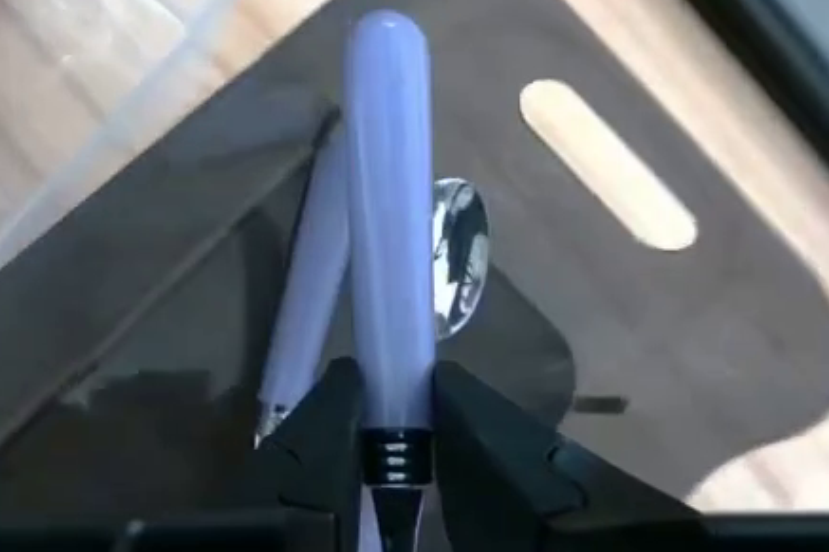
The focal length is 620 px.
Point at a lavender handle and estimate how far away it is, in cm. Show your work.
Position in the image: (386, 88)
Opposite edges: (385, 12), (396, 427)
Size in pixels = sqrt((396 - 385)^2 + (427 - 12)^2) = 415 px
Physical size: about 7.3 cm
Depth = focal length * physical size / size in pixels = 620 * 7.3 / 415 = 10.9 cm
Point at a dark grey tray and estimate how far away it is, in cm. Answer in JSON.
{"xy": [61, 406], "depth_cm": 15.9}
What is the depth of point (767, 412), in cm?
23.3
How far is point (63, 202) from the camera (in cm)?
17.5
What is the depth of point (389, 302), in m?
0.10
